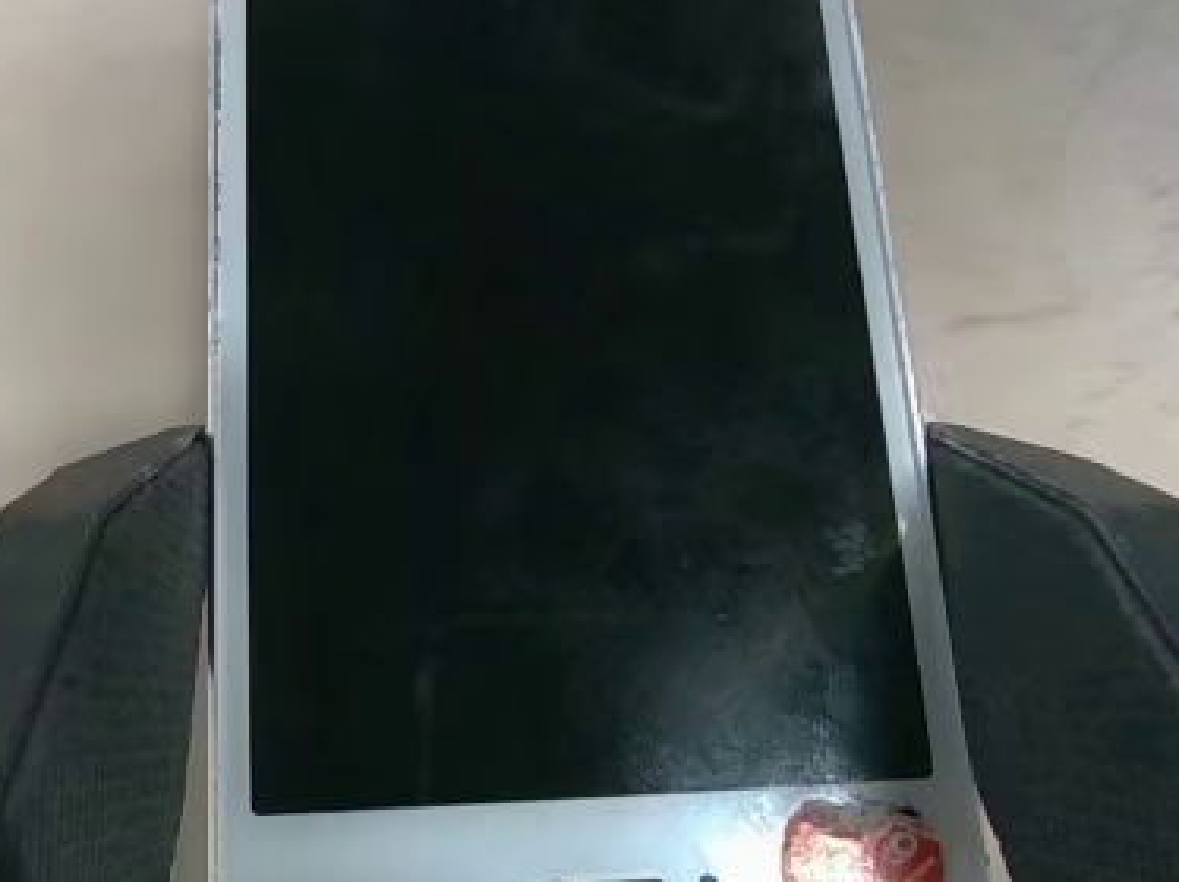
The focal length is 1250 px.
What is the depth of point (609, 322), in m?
0.103
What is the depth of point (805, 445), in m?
0.099
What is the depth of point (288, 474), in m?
0.101
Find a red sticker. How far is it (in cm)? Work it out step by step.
Location: (859, 870)
Endpoints: (783, 874), (947, 874)
Size in the image = 947 − 783 = 164 px
Actual size ≈ 1.2 cm
Distance = focal length × actual size ÷ size in the image = 1250 × 1.2 ÷ 164 = 9.1 cm
